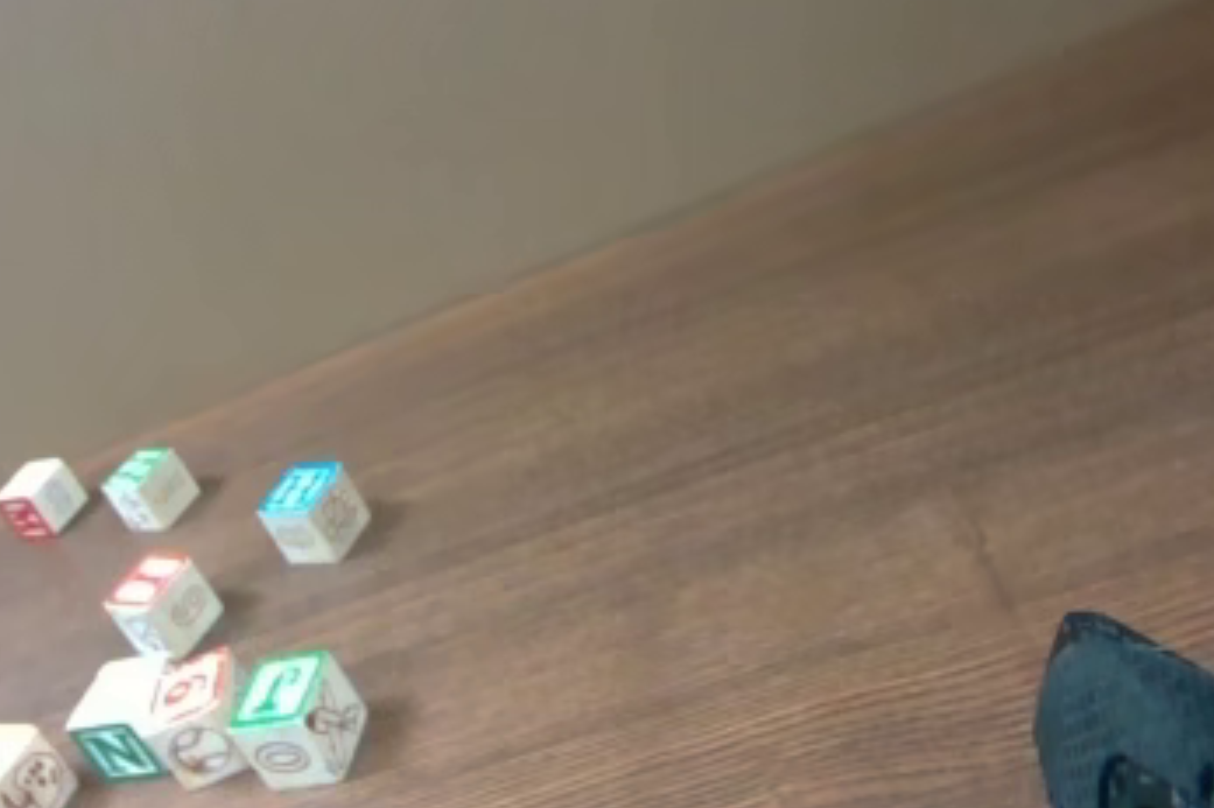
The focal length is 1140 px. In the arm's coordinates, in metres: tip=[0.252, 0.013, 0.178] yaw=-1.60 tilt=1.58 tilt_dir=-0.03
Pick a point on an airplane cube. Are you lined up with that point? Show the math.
Airplane cube: at (299, 718)
Going straight down, the gripper lands: below the picture
Error right in the picture ≈ -0.142 m
Error up in the picture ≈ 0.189 m
Picture right, in the arm's axes = (cos(yaw), sin(yaw)) = (cos(-1.60), sin(-1.60)) = (-0.029, -1.000)
Picture up, in the arm's axes = (-sin(yaw), cos(yaw)) = (1.000, -0.029)
Move = error right × picture right + error up × picture up = -0.142 × (-0.029, -1.000) + 0.189 × (1.000, -0.029) = (0.193, 0.137) m
Target = tip + move = (0.252, 0.013) + (0.193, 0.137) = (0.445, 0.150) m
Distance to move = √(0.193² + 0.137²) = 0.237 m
Lined up (within 0.02 m)? 0.237 ≥ 0.02, so no
